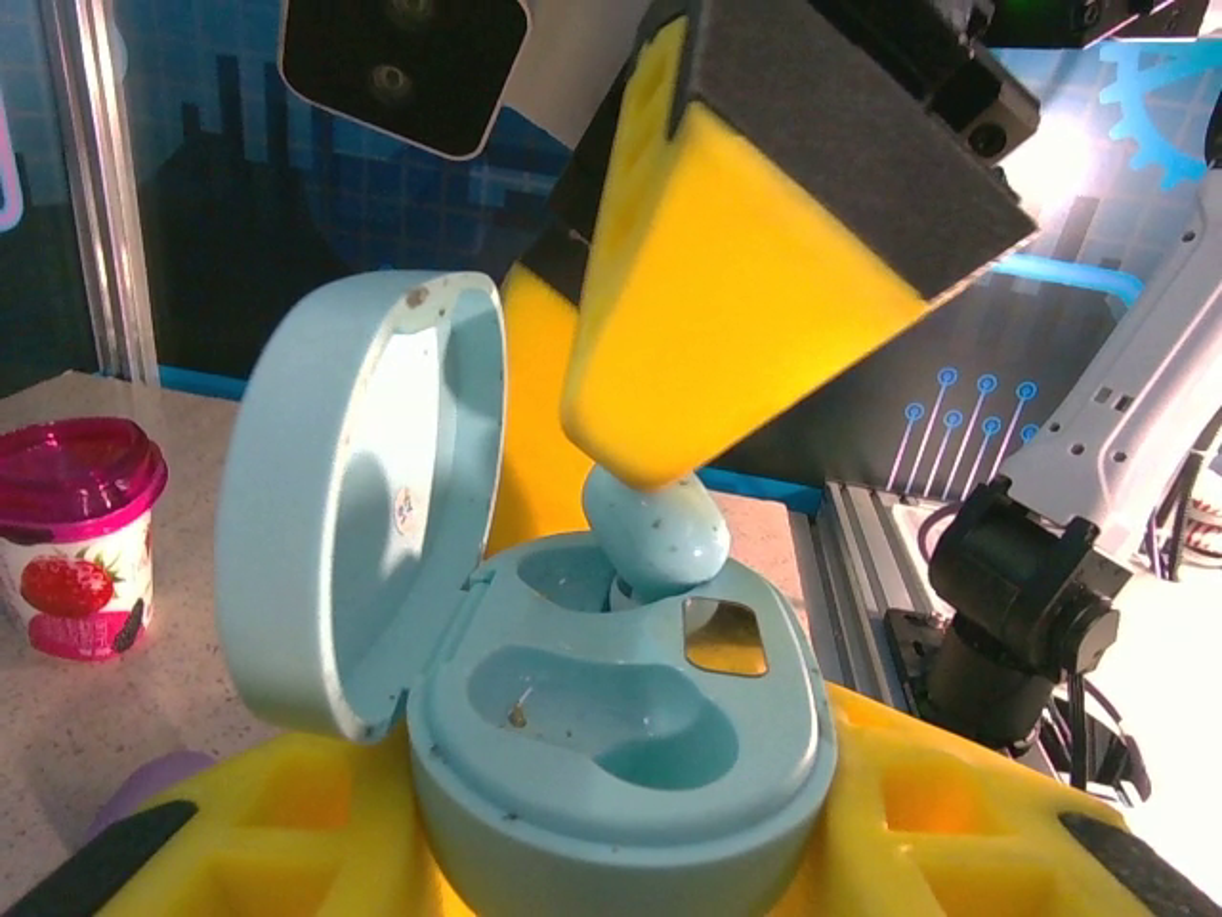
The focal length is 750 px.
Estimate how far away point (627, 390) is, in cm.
8.4
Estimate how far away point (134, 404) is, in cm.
67.9
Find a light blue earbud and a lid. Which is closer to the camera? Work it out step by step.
Light blue earbud: pixel (663, 539), depth ~ 8.7 cm
Lid: pixel (337, 421), depth ~ 5.3 cm
Compare the depths: 5.3 < 8.7
Answer: lid
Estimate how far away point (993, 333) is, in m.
0.66
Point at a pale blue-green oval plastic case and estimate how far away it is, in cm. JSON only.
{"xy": [600, 772], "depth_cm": 5.8}
